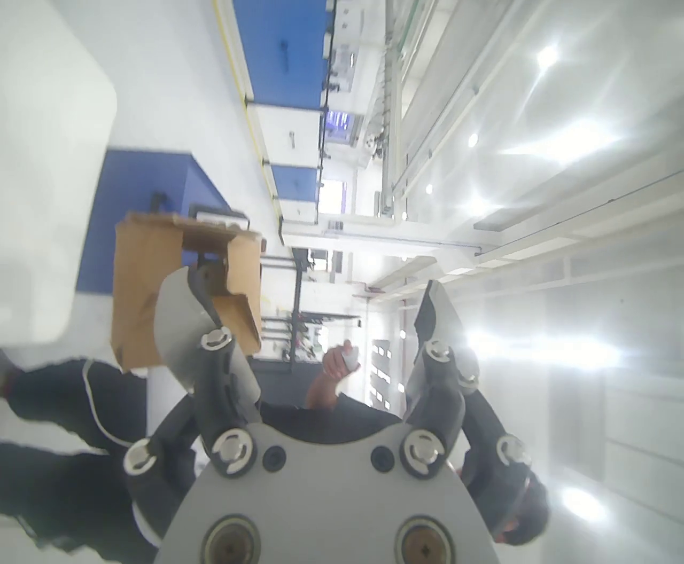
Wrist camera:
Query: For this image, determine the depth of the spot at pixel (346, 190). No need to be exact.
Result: Around 731 centimeters
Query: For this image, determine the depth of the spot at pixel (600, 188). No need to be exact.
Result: Around 409 centimeters
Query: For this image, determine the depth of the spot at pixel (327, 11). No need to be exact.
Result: Around 238 centimeters
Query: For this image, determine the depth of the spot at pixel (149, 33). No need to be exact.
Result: Around 151 centimeters
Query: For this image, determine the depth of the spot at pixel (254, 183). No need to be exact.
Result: Around 438 centimeters
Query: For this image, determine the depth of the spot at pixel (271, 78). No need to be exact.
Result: Around 316 centimeters
